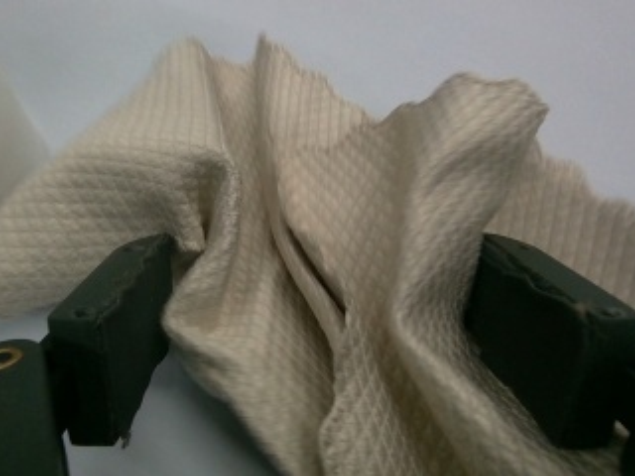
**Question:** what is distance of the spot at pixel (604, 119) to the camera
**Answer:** ~154 millimeters

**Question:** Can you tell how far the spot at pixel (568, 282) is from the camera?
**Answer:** ~76 millimeters

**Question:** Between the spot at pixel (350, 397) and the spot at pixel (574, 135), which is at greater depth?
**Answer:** the spot at pixel (574, 135)

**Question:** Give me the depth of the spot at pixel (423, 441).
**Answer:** ~80 millimeters

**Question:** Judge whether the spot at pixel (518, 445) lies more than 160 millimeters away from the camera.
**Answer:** no

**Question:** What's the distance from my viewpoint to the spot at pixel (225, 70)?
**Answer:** ~133 millimeters

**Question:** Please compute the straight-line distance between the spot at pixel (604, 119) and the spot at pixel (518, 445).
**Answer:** ~127 millimeters

